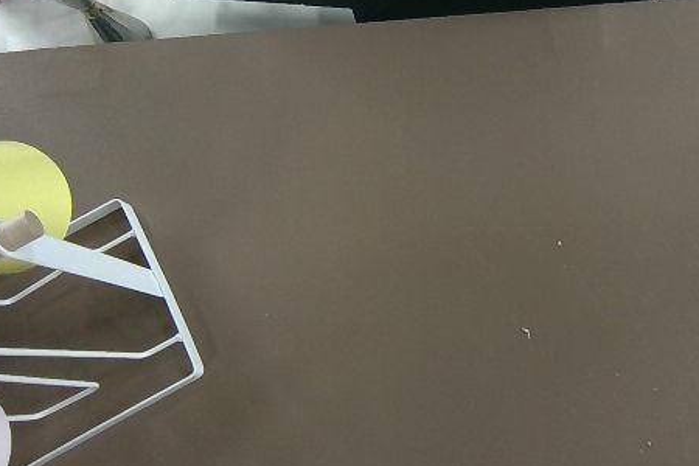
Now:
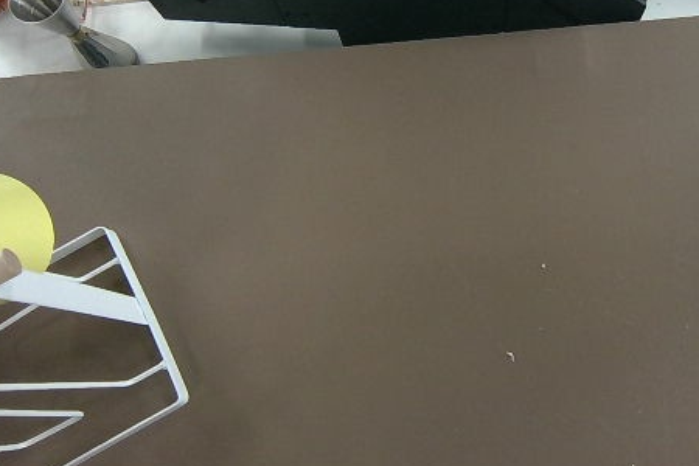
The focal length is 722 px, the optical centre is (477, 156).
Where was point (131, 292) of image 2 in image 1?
[146, 264]
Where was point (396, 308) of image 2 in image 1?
[412, 283]
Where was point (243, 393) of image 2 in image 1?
[258, 367]
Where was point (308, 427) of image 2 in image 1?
[323, 401]
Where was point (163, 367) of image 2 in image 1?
[179, 339]
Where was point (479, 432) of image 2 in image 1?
[494, 408]
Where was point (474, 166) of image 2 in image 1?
[490, 144]
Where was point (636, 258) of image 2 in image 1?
[652, 236]
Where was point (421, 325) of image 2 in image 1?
[437, 301]
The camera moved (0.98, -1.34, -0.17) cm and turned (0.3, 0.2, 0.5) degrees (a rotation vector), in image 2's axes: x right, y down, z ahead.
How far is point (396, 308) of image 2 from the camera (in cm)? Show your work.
In image 1: (412, 283)
Lens distortion: small
Without the rotation = (412, 283) rotated by (-0.3, -0.2, -0.5) degrees = (411, 288)
Disparity in y = 288 - 308 = -20 px
Pixels from centre = 288 - 156 = 132 px
Depth = (focal length × move down - pixels from centre × move ahead) / disparity = (722 × (-1.34) - 132 × (-0.17)) / (-20) = (-967.48 - (-22.44)) / (-20) = -945.04 / (-20) = 47.3 cm
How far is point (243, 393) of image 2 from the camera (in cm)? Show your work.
In image 1: (258, 367)
Lens distortion: small
Without the rotation = (258, 367) rotated by (-0.3, -0.2, -0.5) degrees = (257, 373)
Disparity in y = 373 - 393 = -20 px
Pixels from centre = 373 - 156 = 217 px
Depth = (focal length × move down - pixels from centre × move ahead) / disparity = (722 × (-1.34) - 217 × (-0.17)) / (-20) = (-967.48 - (-36.89)) / (-20) = -930.59 / (-20) = 46.5 cm
